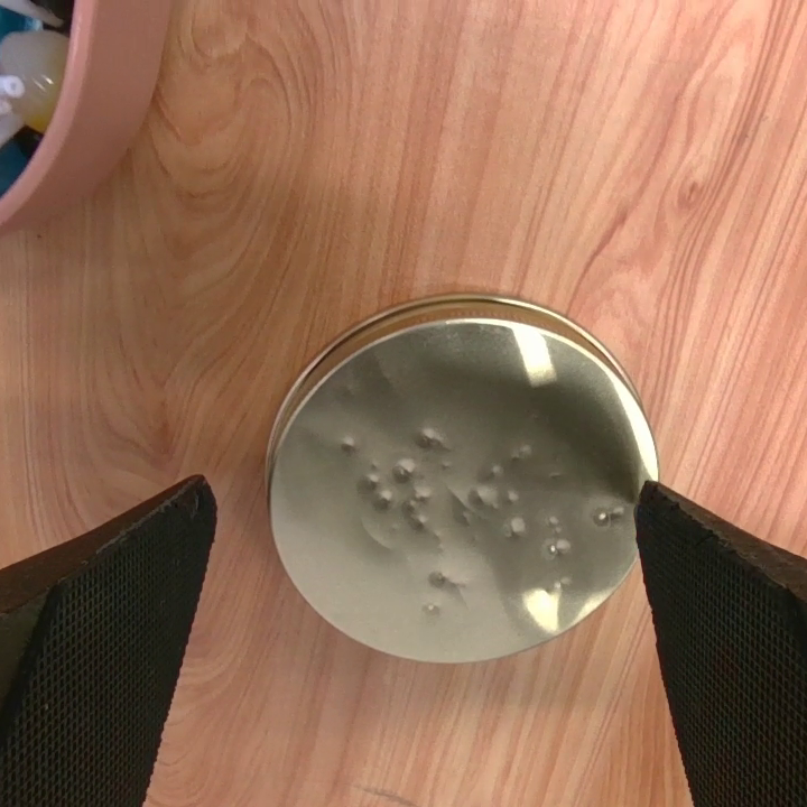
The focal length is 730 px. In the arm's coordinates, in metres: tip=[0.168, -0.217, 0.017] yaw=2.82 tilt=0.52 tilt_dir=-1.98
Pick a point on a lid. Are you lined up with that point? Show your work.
Lid: at (458, 453)
Where the gripper would land: (423, 500)
Gap right in the picture ≈ 0.007 m
Gap up in the picture ≈ 0.011 m
Picture right, in the arm's axes = (cos(yaw), sin(yaw)) = (cos(2.82), sin(2.82)) = (-0.949, 0.316)
Picture up, in the arm's axes = (-sin(yaw), cos(yaw)) = (-0.316, -0.949)
Move = gap right · picture right + gap up · picture up = 0.007 · (-0.949, 0.316) + 0.011 · (-0.316, -0.949) = (-0.010, -0.008) m
New position = tip + move = (0.168, -0.217) + (-0.010, -0.008) = (0.158, -0.225) m
Distance to move = √((-0.010)² + (-0.008)²) = 0.013 m
Lined up (within 0.02 m)? 0.013 < 0.02, so yes
